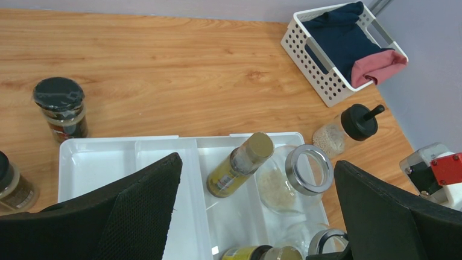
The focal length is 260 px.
Query: How far forward along the gripper's axis does the black-lidded jar at pixel (59, 96) sit relative to the gripper's fingertips in mm? Answer in JSON.
Result: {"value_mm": 105}
Query: So is the white tray at pixel (98, 160) left of the fingers, or right of them? Answer in JSON.
Result: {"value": "left"}
Query: Estimate the distance between the camera and the white tray at pixel (98, 160). Answer in mm. Answer in JSON.
Result: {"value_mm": 340}
Query: I need to line up with the bottle at pixel (233, 172). How far sideways in mm? Answer in JSON. Count right as positive.
Result: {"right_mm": -32}
